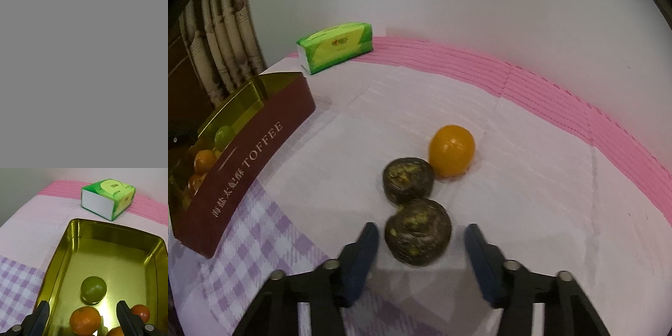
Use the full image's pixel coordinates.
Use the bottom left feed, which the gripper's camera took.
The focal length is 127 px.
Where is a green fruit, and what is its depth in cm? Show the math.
Position in the image: (93, 291)
Opposite edges: (80, 290), (106, 290)
Size in the image = 106 - 80 = 26 px
True size ≈ 3.6 cm
Distance = focal length * true size / size in the image = 127 * 3.6 / 26 = 17.6 cm
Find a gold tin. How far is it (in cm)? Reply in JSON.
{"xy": [164, 261], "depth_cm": 18.7}
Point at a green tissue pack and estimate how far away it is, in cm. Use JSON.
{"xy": [108, 197], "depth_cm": 24.2}
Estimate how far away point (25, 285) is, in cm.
19.8
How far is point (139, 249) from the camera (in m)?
0.24
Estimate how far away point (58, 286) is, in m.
0.20
